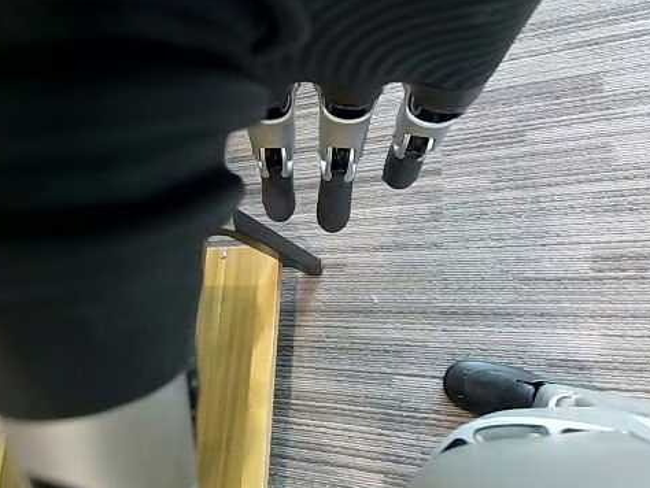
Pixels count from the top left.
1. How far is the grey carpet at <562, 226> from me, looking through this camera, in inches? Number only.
20.7
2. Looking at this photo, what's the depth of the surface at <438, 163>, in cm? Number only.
59.7
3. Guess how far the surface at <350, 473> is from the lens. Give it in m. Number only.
0.559
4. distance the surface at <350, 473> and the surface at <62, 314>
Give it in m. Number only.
0.595
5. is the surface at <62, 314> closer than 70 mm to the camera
Yep
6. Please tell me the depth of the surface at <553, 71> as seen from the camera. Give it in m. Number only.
0.569
